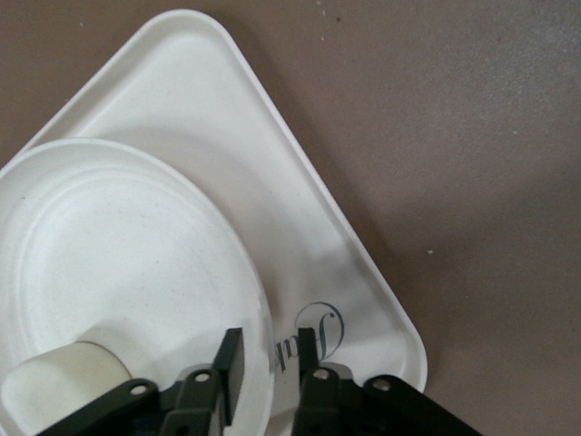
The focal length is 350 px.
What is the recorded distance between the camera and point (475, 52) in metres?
0.135

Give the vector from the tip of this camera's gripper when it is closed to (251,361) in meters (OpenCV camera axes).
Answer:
(-0.009, 0.009, 0.005)

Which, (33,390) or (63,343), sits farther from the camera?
(63,343)

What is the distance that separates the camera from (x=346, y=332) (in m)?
0.163

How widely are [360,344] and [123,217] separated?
13.3cm

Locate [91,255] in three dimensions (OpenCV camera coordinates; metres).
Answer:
(-0.109, 0.020, 0.189)

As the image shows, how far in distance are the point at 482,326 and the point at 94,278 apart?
194 mm

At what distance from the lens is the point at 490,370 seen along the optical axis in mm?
149

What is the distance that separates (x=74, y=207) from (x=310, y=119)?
132 millimetres

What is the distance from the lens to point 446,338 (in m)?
0.153

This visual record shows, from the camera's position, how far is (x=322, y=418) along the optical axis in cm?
8.9

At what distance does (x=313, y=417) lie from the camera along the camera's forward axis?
8.9cm

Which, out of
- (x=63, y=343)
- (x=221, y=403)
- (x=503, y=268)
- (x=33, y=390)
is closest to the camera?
(x=221, y=403)

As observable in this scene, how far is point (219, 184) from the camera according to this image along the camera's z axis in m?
0.169

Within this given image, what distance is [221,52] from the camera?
15.9cm

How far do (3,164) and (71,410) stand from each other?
0.482 feet

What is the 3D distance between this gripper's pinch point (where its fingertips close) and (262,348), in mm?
4

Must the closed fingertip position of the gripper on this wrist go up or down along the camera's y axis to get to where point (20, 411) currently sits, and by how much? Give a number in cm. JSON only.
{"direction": "down", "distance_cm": 2.9}

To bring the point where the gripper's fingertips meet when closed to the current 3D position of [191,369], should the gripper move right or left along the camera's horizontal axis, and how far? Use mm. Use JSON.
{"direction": "left", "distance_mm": 41}

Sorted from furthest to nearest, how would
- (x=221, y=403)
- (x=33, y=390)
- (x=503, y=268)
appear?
(x=33, y=390)
(x=503, y=268)
(x=221, y=403)

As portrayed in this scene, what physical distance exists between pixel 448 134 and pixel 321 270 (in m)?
0.079

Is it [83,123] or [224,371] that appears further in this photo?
[83,123]

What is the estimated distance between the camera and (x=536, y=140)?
5.24 inches

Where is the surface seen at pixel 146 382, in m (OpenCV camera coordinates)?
(-0.047, 0.053, 0.113)

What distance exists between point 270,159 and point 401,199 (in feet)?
0.200

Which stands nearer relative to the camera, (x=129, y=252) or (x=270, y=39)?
(x=270, y=39)

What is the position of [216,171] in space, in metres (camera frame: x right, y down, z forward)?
(-0.037, -0.023, 0.168)
